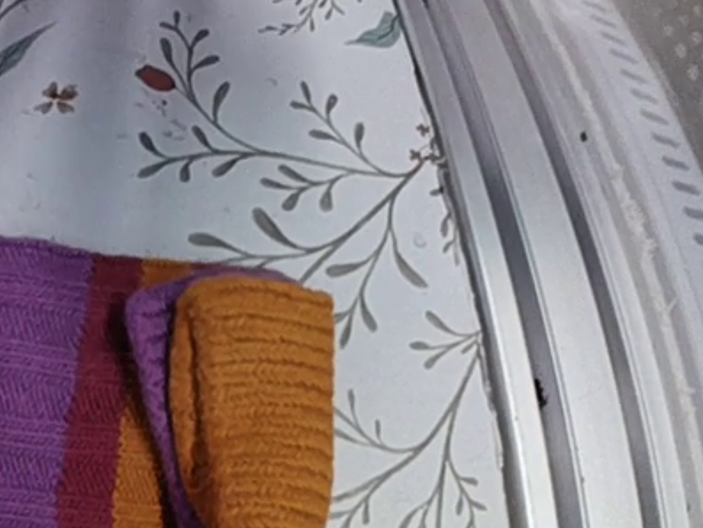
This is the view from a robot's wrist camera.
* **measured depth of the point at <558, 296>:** 0.16 m
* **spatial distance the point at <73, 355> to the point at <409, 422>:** 0.07 m
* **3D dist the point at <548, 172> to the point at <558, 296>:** 0.04 m
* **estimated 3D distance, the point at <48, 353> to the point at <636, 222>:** 0.17 m
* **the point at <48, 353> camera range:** 0.09 m
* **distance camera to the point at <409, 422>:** 0.12 m
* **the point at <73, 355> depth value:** 0.09 m
